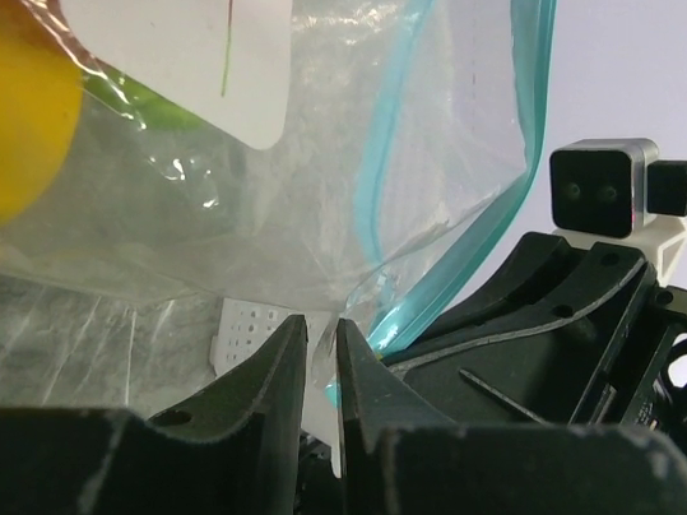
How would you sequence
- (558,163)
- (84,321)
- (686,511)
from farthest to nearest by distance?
1. (558,163)
2. (84,321)
3. (686,511)

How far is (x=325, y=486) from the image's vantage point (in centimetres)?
47.8

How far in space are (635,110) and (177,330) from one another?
71.5cm

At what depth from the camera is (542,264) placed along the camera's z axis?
21.2cm

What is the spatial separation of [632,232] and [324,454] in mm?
385

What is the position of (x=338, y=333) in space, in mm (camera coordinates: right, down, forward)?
(-1, 20, 129)

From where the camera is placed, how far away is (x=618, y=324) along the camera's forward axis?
186mm

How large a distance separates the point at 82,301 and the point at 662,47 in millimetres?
816

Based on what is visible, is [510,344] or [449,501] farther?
[510,344]

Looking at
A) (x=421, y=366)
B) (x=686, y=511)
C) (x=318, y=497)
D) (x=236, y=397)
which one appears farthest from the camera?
(x=318, y=497)

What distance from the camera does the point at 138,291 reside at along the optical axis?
250 mm

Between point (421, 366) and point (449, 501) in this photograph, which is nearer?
point (449, 501)

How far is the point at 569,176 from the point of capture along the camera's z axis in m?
0.24

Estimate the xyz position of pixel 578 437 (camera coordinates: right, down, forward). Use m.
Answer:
(0.016, 0.012, 0.033)

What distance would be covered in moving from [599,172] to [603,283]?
66mm

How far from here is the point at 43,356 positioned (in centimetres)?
20.0

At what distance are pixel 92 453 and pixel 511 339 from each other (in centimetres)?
16.5

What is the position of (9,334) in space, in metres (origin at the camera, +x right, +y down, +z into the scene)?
(-0.126, 0.029, 0.184)

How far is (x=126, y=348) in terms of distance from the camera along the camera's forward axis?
247mm

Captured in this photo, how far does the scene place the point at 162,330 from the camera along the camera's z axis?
27.4 centimetres

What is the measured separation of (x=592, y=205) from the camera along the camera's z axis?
0.775 ft

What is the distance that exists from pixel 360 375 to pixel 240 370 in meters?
0.02

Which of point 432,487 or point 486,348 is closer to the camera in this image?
point 432,487
